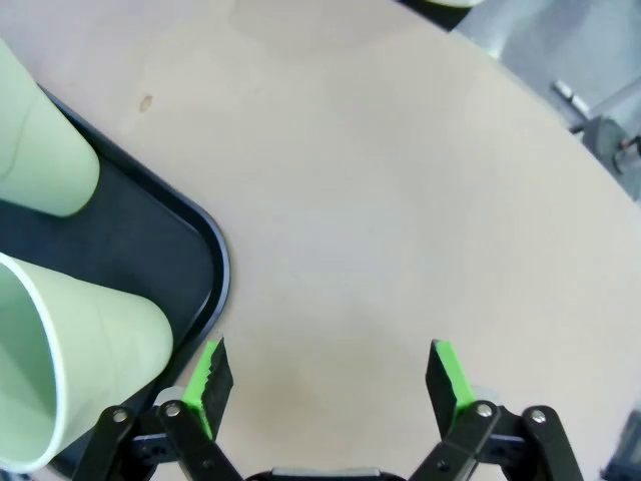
### Tell me if the spot at pixel column 255, row 424 is nearer to the camera than 50 centimetres. Write 1 for yes and 0 for no.
1

### I need to know: is the spot at pixel column 516, row 446 nearer the camera than the spot at pixel column 507, row 198 is? Write 1 for yes and 0 for no.
1

### What's the z-distance of the spot at pixel column 494, row 259 from the camera? [cm] Leave out the unit.
27.6

### Distance between the spot at pixel column 255, row 424 and the spot at pixel column 344, row 399 please
[cm] Leave out the unit.
6.8

### distance camera the spot at pixel column 348, row 359
[cm] Leave out the unit.
25.5

### what depth is the spot at pixel column 561, row 274 at
[cm] Leave out the unit.
28.1

### Could you tell me how far apart the spot at pixel column 348, row 359 and the spot at pixel column 494, row 259 really are? [cm] Leave out the unit.
14.4

